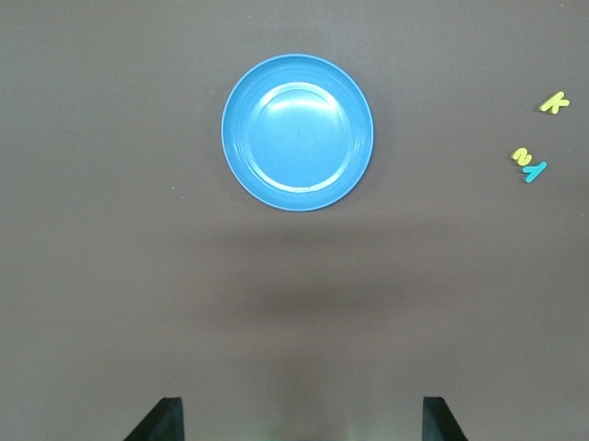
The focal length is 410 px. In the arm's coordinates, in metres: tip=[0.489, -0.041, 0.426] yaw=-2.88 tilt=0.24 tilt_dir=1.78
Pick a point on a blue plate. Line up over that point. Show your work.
Blue plate: at (298, 123)
Going straight down, the gripper lands at: (325, 202)
Offset right in the picture: about -0.034 m
Offset up in the picture: about 0.104 m
Picture right, in the arm's axes = (cos(yaw), sin(yaw)) = (cos(-2.88), sin(-2.88)) = (-0.966, -0.259)
Picture up, in the arm's axes = (-sin(yaw), cos(yaw)) = (0.259, -0.966)
Move = offset right * picture right + offset up * picture up = -0.034 * (-0.966, -0.259) + 0.104 * (0.259, -0.966) = (0.060, -0.092) m
Goal = tip + move = (0.489, -0.041) + (0.060, -0.092) = (0.549, -0.133) m
Length of the move = sqrt(0.060^2 + (-0.092)^2) = 0.110 m
Already lined up (within 0.02 m)? 0.110 >= 0.02, so no
